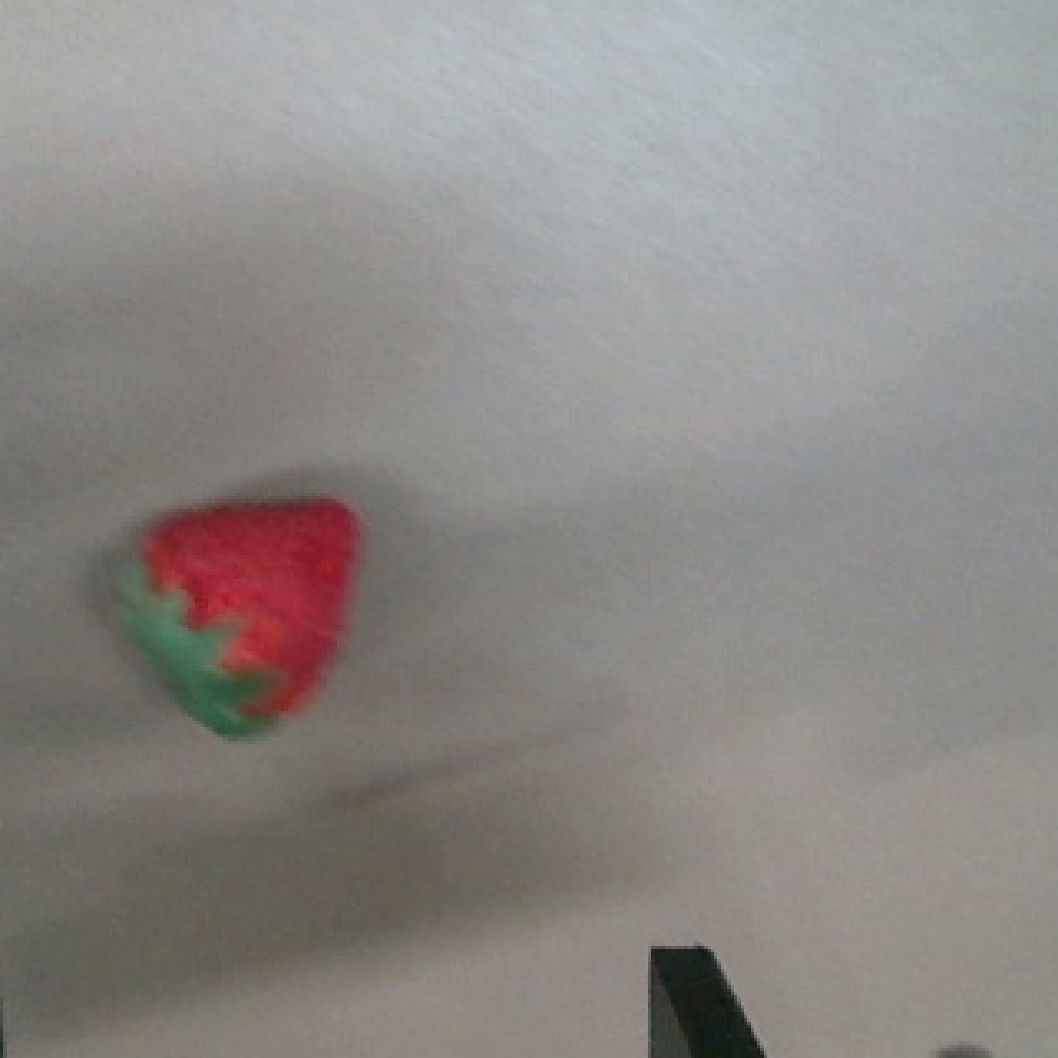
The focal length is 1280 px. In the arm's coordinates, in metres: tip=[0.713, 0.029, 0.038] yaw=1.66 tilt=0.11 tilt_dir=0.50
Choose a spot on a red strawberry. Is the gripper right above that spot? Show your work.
Red strawberry: at (236, 593)
Going straight down, the gripper lands at: (326, 812)
Error right in the picture ≈ -0.011 m
Error up in the picture ≈ 0.043 m
Picture right, in the arm's axes = (cos(yaw), sin(yaw)) = (cos(1.66), sin(1.66)) = (-0.089, 0.996)
Picture up, in the arm's axes = (-sin(yaw), cos(yaw)) = (-0.996, -0.089)
Move = error right × picture right + error up × picture up = -0.011 × (-0.089, 0.996) + 0.043 × (-0.996, -0.089) = (-0.042, -0.015) m
New position = tip + move = (0.713, 0.029) + (-0.042, -0.015) = (0.671, 0.014) m
Length of the move = √((-0.042)² + (-0.015)²) = 0.045 m
Lined up (within 0.02 m)? 0.045 ≥ 0.02, so no
